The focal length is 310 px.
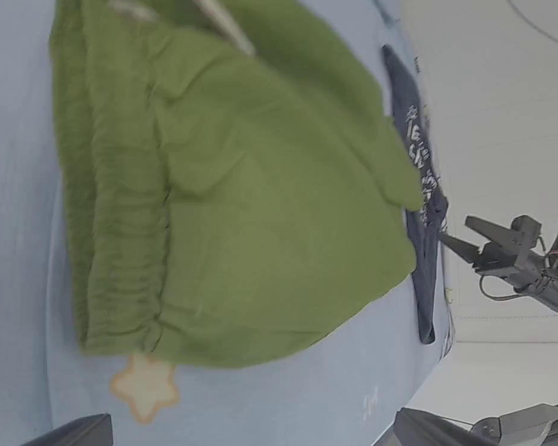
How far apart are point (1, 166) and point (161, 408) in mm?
130

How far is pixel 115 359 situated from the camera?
0.12 meters

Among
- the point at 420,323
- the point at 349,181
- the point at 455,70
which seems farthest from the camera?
the point at 455,70

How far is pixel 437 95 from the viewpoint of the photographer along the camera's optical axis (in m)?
1.03

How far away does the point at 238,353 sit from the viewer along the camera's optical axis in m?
0.15

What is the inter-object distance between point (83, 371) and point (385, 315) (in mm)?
382

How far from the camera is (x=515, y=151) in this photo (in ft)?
2.75

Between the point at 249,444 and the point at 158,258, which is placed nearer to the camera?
the point at 158,258

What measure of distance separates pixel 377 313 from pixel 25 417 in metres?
0.37

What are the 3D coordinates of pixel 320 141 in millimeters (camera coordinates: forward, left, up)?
(217, -29, 57)

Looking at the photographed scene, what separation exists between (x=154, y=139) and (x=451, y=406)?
76.2cm

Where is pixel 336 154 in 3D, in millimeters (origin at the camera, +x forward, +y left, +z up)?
(232, -43, 51)

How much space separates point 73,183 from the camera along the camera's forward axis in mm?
104

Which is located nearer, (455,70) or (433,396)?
(433,396)

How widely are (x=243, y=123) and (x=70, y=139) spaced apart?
0.09m

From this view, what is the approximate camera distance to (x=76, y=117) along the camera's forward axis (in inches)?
4.09

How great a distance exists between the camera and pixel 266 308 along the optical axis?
159 mm

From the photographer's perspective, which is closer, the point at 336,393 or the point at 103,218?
the point at 103,218

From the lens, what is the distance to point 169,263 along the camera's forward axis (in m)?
0.12

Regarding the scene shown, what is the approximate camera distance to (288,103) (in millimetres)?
189

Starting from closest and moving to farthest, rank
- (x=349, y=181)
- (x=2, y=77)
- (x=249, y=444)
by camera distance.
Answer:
(x=2, y=77) → (x=249, y=444) → (x=349, y=181)

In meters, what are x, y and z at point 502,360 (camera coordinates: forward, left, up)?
(0.692, -0.623, -0.350)

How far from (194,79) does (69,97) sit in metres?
0.06
